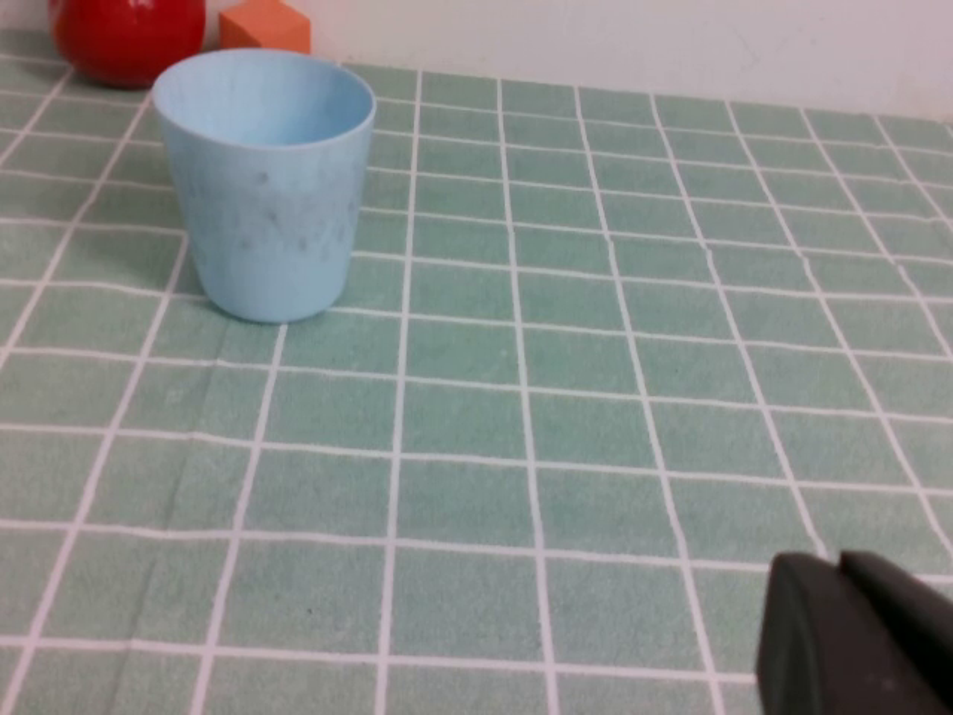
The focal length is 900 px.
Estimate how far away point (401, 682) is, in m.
0.261
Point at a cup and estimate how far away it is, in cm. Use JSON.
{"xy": [265, 179], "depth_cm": 31.5}
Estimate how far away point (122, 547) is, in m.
0.282
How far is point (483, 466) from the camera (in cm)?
32.9
